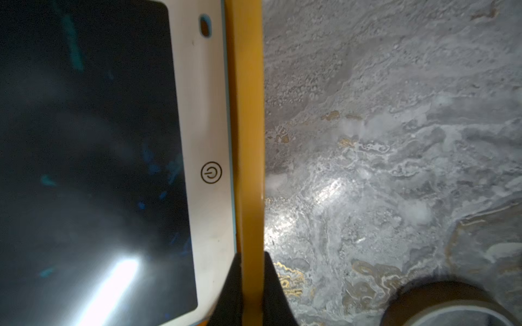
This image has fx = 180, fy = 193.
What distance is the writing tablet at <93, 158> from the robot's fingertips? No need to be exact.
94 mm away.

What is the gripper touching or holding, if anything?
A long orange-yellow bar

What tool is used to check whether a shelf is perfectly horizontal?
A spirit level

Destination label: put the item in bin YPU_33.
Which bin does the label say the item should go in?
The label says it should go in bin YPU_33.

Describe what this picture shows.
A tablet with a dark screen and a pale frame lies on a grey marbled surface, with a long orange-yellow bar running alongside it and part of a round object at the lower right.

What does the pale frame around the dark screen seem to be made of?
It seems to be made of plastic.

